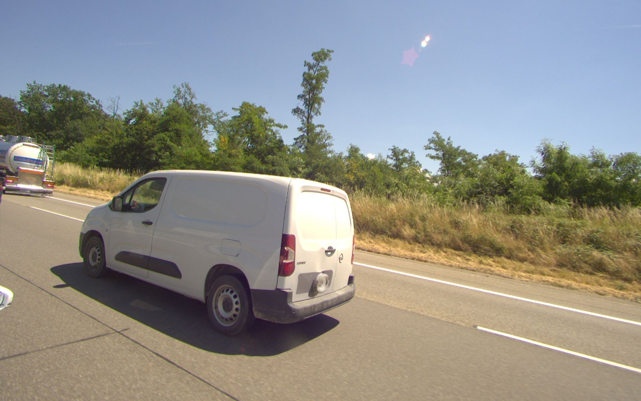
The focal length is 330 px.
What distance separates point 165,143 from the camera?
135ft

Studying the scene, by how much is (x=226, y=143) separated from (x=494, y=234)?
106ft

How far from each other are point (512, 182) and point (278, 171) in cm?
1835

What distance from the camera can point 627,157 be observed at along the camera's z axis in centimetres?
1987

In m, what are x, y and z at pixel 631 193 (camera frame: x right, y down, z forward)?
(17.85, -0.88, 19.02)

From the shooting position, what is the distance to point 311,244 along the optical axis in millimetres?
3166

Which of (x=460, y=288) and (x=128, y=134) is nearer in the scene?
(x=460, y=288)

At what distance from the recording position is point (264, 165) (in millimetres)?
29728

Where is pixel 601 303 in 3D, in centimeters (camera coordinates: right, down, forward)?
(768, 250, 905)

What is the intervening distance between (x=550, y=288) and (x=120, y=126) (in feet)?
195

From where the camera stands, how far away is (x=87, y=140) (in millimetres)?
56679

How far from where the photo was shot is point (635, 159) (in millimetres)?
19547

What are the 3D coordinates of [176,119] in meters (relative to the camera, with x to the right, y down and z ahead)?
(-18.94, -11.24, 42.80)

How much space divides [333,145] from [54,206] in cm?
4285

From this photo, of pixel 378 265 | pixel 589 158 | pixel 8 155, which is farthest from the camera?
pixel 589 158

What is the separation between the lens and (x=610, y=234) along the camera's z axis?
42.1ft

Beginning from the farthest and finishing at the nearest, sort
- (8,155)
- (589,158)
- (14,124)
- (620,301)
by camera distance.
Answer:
(14,124)
(589,158)
(8,155)
(620,301)

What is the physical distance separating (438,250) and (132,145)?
42850 millimetres

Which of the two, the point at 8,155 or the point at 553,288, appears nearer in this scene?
the point at 553,288

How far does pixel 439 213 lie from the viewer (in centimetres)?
1643

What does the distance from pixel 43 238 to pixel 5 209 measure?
5733 mm

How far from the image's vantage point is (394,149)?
52.6 meters

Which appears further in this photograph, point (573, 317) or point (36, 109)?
point (36, 109)
